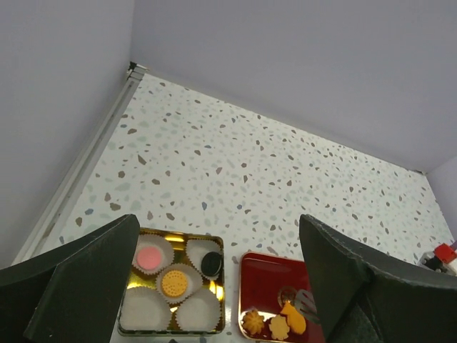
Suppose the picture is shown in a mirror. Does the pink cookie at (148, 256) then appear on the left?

no

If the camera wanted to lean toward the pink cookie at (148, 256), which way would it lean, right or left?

left

